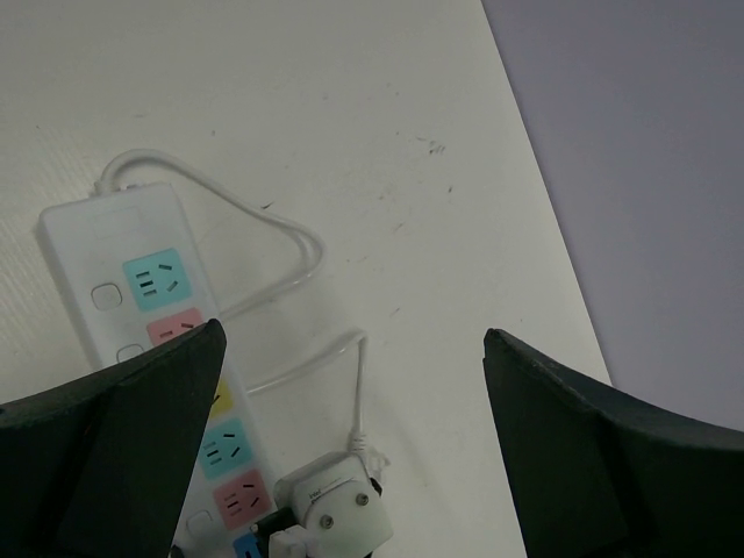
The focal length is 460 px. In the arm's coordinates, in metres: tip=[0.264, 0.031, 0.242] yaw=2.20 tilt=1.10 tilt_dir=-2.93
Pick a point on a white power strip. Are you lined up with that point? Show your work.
White power strip: pixel (128, 270)
Going straight down, the gripper lands at: (163, 321)
Offset right in the picture ~ -0.032 m
Offset up in the picture ~ 0.034 m
Picture right, in the arm's axes = (cos(yaw), sin(yaw)) = (cos(2.20), sin(2.20)) = (-0.589, 0.808)
Picture up, in the arm's axes = (-sin(yaw), cos(yaw)) = (-0.808, -0.589)
Move = offset right * picture right + offset up * picture up = -0.032 * (-0.589, 0.808) + 0.034 * (-0.808, -0.589) = (-0.009, -0.046) m
New position = tip + move = (0.264, 0.031) + (-0.009, -0.046) = (0.255, -0.015) m
Distance to move = sqrt((-0.009)**2 + (-0.046)**2) = 0.047 m
Lined up (within 0.02 m)? 0.047 >= 0.02, so no
